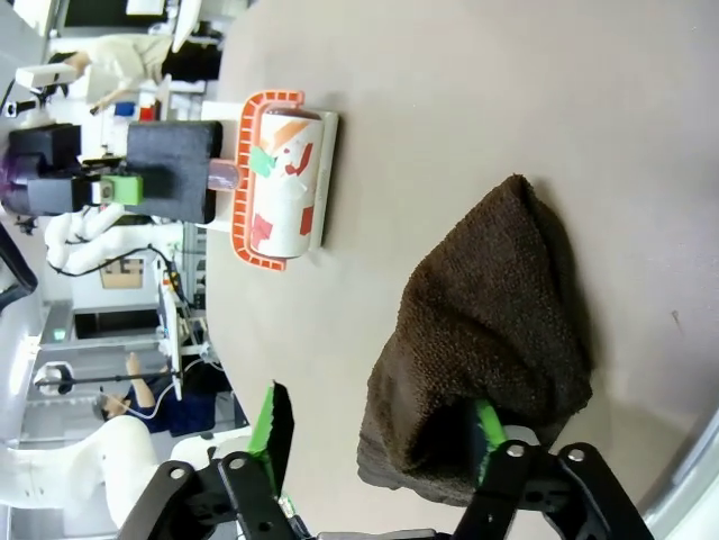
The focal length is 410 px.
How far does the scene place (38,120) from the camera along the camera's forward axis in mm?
294

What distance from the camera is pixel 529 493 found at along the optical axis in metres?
0.09

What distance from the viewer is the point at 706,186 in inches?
3.86

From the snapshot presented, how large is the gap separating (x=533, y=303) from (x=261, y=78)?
440 millimetres

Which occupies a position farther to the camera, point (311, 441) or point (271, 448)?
point (311, 441)

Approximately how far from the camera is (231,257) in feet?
1.92

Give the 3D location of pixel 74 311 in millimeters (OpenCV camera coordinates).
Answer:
(-3894, 447, 4677)

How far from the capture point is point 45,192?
0.935 ft

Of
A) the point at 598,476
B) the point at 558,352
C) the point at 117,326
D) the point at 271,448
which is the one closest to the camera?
the point at 598,476

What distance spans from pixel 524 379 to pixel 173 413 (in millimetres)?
2503

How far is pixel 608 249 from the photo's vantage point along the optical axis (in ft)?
0.44

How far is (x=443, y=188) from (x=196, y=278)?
1948 mm

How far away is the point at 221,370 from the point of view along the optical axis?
2.33 meters

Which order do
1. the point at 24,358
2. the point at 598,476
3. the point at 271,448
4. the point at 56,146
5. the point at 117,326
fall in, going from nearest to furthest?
the point at 598,476 < the point at 271,448 < the point at 56,146 < the point at 24,358 < the point at 117,326

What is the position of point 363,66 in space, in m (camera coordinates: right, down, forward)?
(0.003, -0.149, 0.264)

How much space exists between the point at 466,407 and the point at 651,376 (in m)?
0.07

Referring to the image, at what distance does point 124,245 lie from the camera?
5.731ft

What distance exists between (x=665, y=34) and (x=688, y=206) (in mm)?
64

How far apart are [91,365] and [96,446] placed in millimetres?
4395

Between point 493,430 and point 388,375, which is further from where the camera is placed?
point 388,375

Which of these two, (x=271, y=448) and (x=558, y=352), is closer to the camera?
(x=271, y=448)

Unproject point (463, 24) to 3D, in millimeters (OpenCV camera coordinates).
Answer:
(55, -133, 183)

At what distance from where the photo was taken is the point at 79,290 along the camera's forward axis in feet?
15.24
